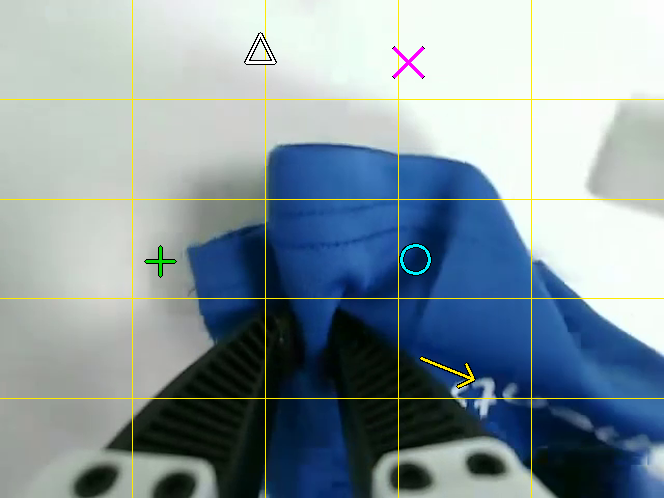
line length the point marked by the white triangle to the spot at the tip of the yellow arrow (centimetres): 11.8
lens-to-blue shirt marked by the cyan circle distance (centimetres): 13.6
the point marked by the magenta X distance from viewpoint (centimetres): 14.0
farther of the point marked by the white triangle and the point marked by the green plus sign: point marked by the green plus sign
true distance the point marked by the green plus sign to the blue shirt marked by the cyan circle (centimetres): 8.6
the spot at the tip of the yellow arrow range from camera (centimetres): 14.5
